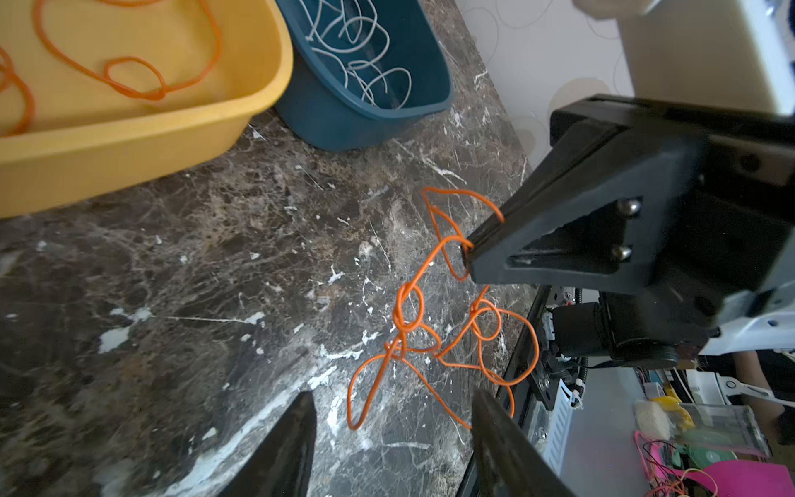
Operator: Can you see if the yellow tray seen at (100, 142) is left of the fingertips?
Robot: yes
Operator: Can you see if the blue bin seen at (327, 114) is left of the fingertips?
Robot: yes
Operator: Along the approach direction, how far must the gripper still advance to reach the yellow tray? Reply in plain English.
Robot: Counting only the direction the gripper points, the yellow tray is ahead of the jaw tips by 0.026 metres.
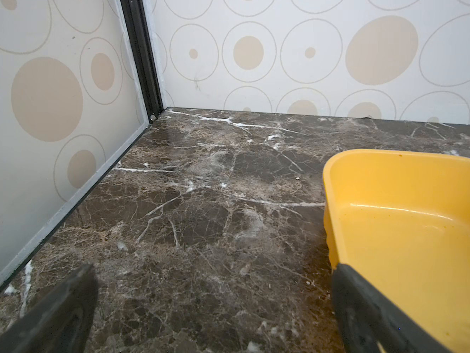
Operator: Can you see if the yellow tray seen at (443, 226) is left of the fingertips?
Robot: no
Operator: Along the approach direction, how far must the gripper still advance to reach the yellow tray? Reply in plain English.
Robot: Counting only the direction the gripper points, the yellow tray is ahead of the jaw tips by 0.107 metres.
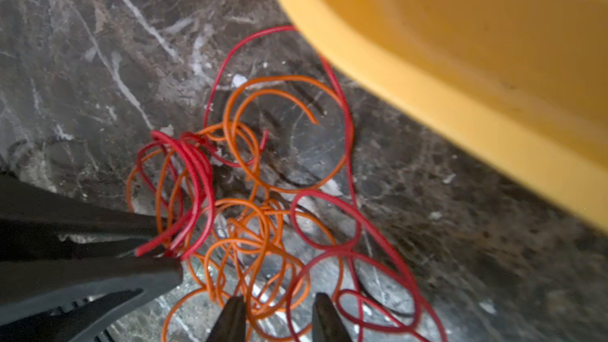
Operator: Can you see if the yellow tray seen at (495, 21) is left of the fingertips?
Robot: no
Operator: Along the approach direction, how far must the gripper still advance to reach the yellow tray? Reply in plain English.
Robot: Counting only the direction the gripper points, the yellow tray is ahead of the jaw tips by 0.028 metres.
